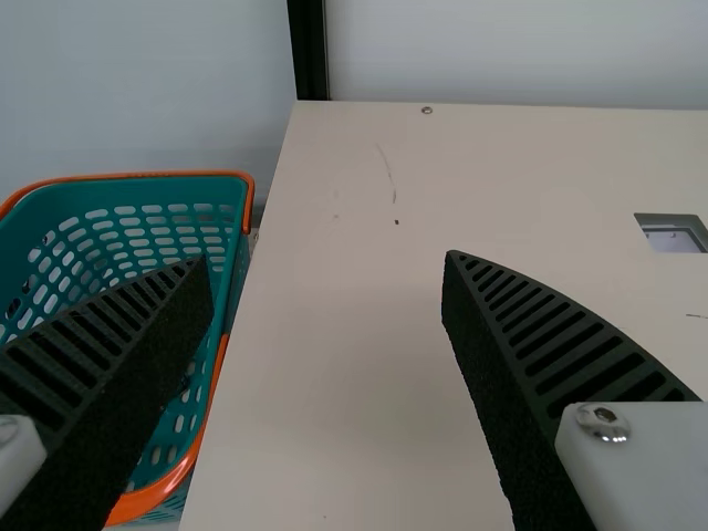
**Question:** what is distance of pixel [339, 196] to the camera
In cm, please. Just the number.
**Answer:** 43.6

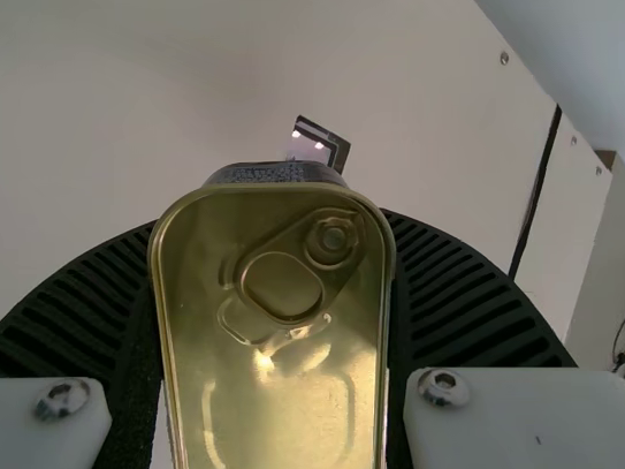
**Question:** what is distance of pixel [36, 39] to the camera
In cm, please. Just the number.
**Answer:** 22.4

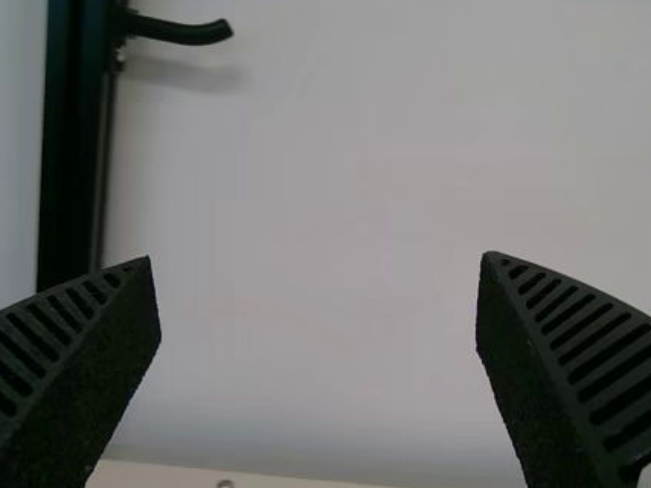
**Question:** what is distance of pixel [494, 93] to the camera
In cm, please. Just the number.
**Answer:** 50.5

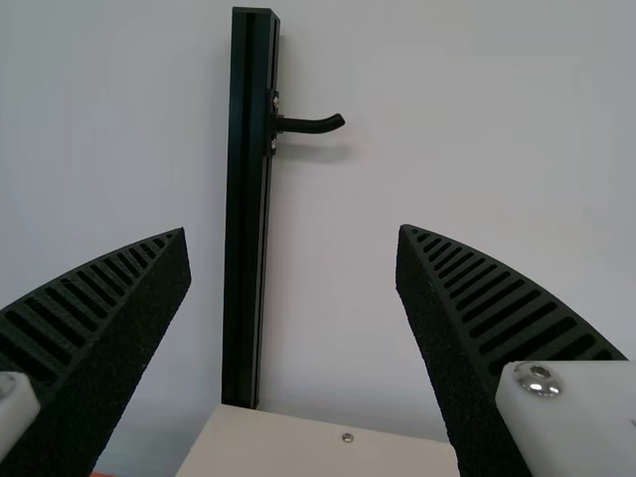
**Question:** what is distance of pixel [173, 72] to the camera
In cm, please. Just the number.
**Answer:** 46.2

